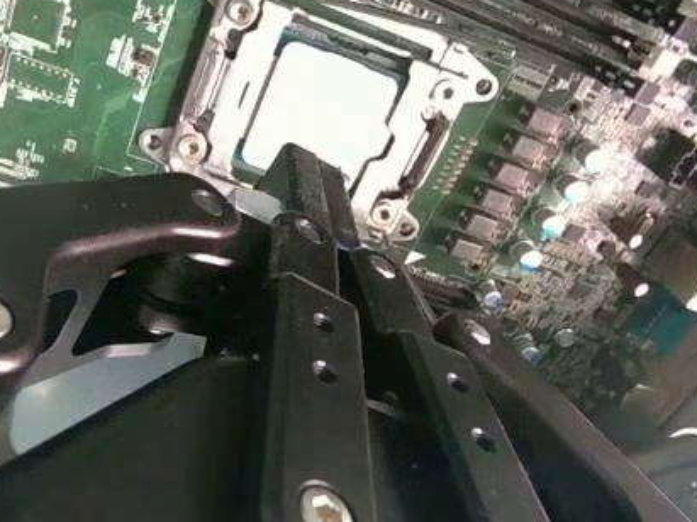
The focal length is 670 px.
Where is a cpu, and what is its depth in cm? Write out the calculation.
Location: (336, 97)
Edge pixels: (264, 97), (384, 145)
Apparent size = √((384 − 264)² + (145 − 97)²) = 129 px
True size ≈ 4.3 cm
Distance = focal length × true size / apparent size = 670 × 4.3 / 129 = 22.3 cm
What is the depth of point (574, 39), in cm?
21.2
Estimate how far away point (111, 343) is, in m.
0.104
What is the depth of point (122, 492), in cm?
6.4
